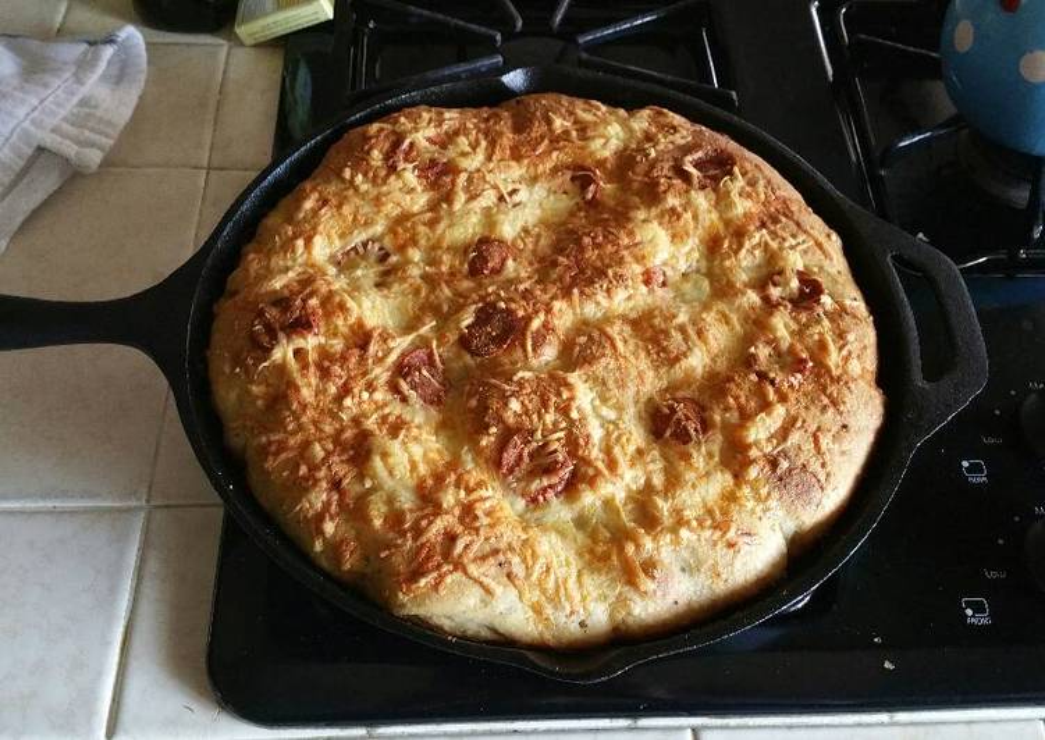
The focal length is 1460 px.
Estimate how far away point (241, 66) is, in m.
0.802
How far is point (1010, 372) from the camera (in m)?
0.688
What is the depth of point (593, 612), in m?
0.573
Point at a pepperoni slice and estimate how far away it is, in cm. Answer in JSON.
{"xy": [284, 319], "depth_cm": 61.7}
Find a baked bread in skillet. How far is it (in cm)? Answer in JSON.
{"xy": [548, 367], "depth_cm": 61.8}
